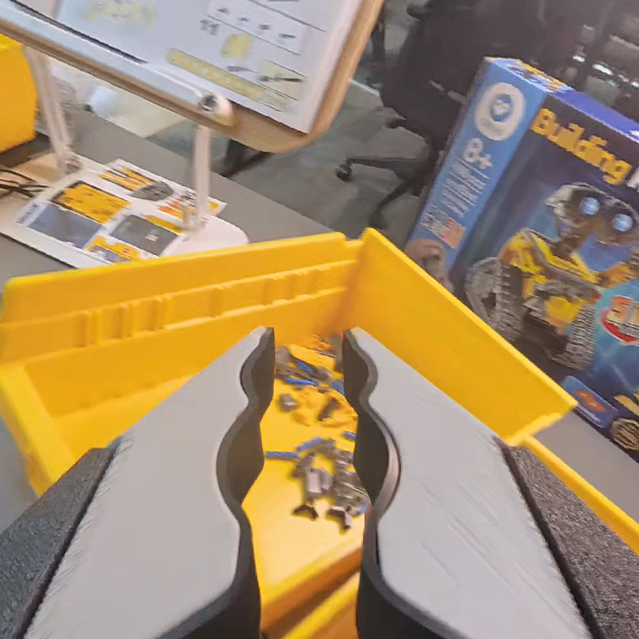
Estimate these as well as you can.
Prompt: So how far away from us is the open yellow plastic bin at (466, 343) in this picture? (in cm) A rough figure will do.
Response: 42 centimeters

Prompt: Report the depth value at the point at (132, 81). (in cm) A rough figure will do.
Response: 42 centimeters

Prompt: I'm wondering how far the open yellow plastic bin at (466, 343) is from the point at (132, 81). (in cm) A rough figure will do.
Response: 30 centimeters

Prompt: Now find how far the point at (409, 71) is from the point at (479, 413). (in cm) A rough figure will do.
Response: 237 centimeters

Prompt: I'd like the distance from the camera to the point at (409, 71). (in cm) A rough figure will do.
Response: 251 centimeters

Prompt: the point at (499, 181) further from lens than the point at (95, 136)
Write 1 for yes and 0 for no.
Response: 0

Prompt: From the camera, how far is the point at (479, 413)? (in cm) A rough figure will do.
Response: 42 centimeters

